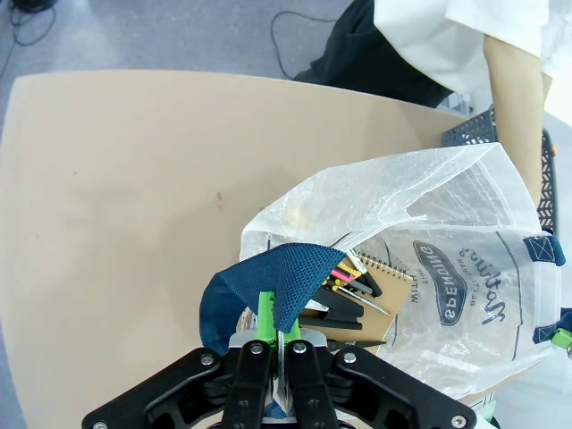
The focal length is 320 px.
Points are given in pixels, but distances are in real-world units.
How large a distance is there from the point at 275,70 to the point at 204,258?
112.3 centimetres

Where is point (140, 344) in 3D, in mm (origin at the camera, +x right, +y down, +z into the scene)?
(-185, 160, 365)

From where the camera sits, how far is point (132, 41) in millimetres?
1099

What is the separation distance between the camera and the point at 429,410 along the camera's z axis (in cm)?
7.6

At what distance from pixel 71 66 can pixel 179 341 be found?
4.108ft

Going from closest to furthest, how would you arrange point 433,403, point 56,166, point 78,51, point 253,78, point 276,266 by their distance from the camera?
point 433,403 → point 276,266 → point 56,166 → point 253,78 → point 78,51

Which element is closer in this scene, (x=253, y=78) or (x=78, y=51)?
(x=253, y=78)

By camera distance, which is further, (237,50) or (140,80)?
(237,50)

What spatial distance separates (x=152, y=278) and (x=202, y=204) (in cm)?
11.1

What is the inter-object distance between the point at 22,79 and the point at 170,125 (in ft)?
0.80

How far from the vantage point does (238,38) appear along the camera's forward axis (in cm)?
123.3

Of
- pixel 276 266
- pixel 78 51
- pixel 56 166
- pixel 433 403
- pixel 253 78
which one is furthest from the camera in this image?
pixel 78 51

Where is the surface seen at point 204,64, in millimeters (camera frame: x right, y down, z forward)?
(-331, -626, 1190)

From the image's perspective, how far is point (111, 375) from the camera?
35.1 cm

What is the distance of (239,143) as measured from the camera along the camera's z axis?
40.6cm

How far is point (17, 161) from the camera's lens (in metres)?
0.32

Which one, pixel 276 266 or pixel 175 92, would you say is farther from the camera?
pixel 175 92

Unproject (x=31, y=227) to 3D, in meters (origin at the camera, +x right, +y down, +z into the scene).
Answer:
(-0.322, 0.011, 0.324)

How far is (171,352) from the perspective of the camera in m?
0.38

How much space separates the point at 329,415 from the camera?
7.6cm

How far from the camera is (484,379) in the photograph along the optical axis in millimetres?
259

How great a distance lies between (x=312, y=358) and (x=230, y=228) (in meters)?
0.31

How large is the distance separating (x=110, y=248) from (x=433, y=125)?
1.708 feet
